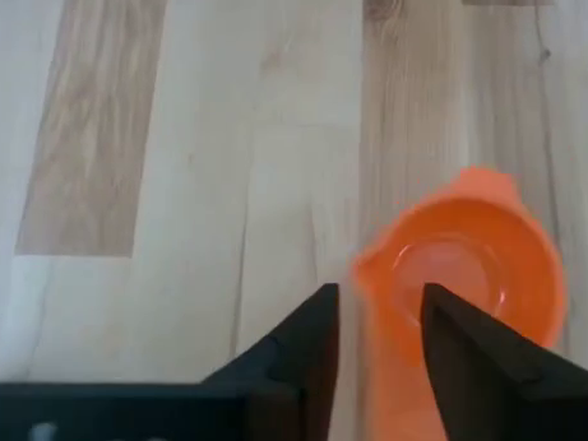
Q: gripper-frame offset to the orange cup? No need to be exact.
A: right: 34 mm, up: 1 mm and forward: 39 mm
